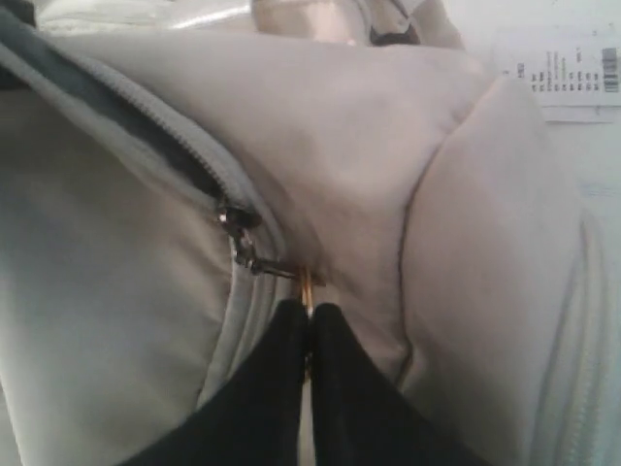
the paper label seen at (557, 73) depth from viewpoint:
313 millimeters
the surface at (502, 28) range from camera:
329 millimeters
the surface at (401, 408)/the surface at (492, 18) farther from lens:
The surface at (492, 18)
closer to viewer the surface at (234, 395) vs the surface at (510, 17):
The surface at (234, 395)
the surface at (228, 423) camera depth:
69 millimeters
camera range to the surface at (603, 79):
304 millimeters
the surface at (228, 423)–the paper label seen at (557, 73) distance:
322 millimeters
